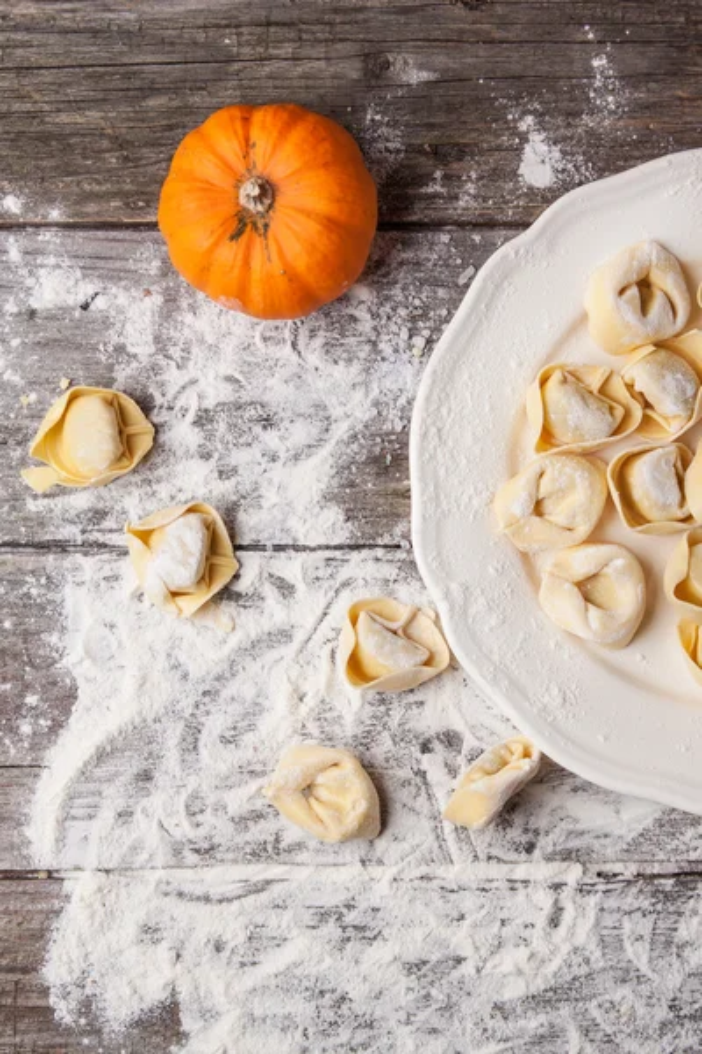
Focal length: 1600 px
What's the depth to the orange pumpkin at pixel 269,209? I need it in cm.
About 63.4 centimeters
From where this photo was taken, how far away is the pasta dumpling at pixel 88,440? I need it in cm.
About 66.6 centimeters
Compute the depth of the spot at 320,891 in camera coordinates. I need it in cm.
About 68.5 centimeters
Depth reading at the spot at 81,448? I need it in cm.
About 66.7 centimeters
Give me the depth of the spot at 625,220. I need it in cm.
About 66.0 centimeters
